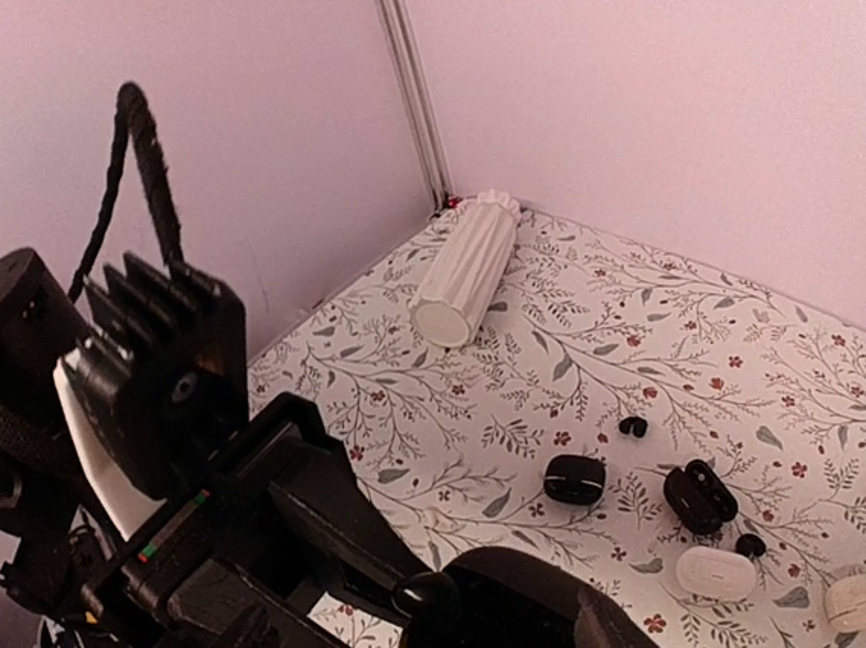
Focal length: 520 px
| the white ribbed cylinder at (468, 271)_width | 7.8 cm |
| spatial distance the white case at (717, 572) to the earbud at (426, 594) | 33.0 cm |
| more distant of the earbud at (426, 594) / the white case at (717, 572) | The white case |
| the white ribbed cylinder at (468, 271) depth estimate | 57.6 cm |
